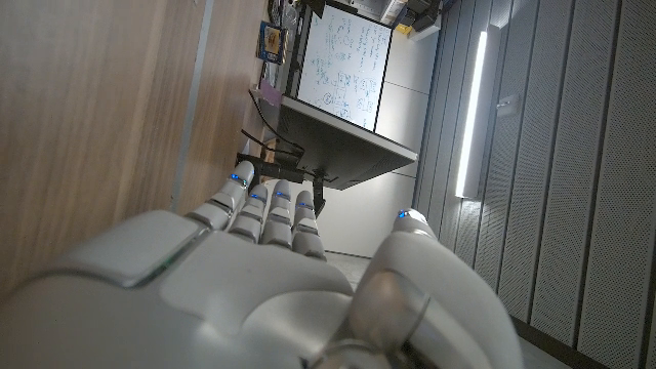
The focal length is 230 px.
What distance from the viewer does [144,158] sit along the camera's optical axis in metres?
0.184

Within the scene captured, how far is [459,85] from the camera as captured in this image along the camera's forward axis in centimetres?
210.3

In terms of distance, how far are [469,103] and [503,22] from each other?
2.013ft

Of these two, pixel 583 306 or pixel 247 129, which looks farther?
pixel 583 306

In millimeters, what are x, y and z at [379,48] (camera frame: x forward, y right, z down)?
(1759, 435, -1012)

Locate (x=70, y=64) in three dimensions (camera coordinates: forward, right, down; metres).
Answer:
(0.113, -0.126, -0.058)

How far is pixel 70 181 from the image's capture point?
12.4cm

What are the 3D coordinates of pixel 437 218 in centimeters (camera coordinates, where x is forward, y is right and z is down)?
(207.8, 104.0, 24.4)

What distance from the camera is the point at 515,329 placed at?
1317 mm

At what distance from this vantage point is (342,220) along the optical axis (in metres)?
2.368

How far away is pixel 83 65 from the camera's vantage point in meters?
0.120

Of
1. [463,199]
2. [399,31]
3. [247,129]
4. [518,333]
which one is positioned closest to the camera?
[247,129]

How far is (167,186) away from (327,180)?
0.688m

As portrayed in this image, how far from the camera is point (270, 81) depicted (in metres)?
1.031

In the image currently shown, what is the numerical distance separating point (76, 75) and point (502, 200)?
1.932 meters

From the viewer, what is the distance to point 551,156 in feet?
4.202

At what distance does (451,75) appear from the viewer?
2225mm

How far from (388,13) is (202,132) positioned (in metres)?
2.828

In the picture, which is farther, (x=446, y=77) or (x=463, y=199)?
(x=446, y=77)

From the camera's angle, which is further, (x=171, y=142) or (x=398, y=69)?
(x=398, y=69)

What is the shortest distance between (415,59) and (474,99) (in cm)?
106.0

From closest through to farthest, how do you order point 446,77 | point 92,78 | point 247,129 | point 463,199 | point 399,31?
point 92,78, point 247,129, point 463,199, point 446,77, point 399,31

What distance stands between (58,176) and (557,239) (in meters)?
1.760
